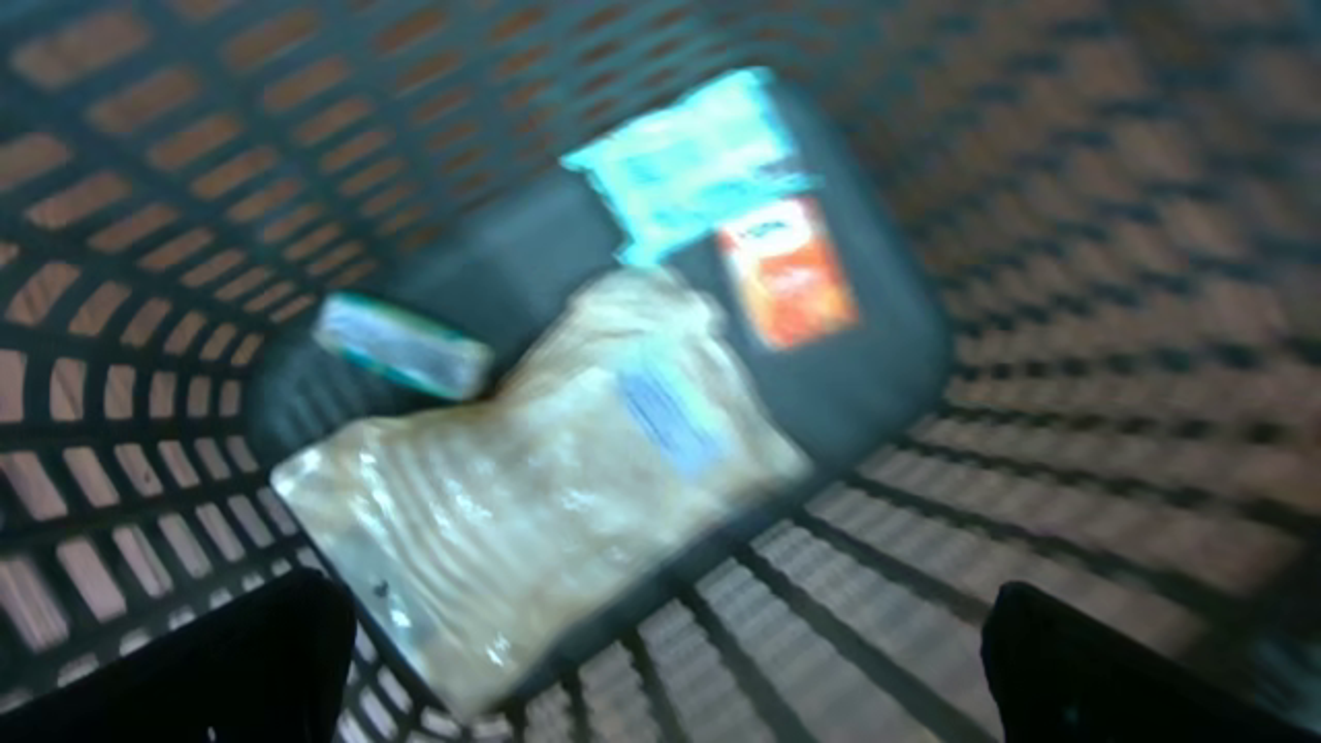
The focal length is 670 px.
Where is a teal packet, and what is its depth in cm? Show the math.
Pixel: (387, 339)
Edge pixels: (318, 316), (486, 378)
Size in pixels = √((486 - 318)² + (378 - 316)²) = 179 px
Real size ≈ 8.0 cm
Distance = focal length · real size / size in pixels = 670 · 8.0 / 179 = 29.9 cm
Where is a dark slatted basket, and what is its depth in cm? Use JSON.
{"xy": [254, 145], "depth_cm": 21.8}
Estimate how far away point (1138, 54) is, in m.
0.228
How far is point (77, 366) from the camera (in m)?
0.230
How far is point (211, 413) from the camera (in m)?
0.305
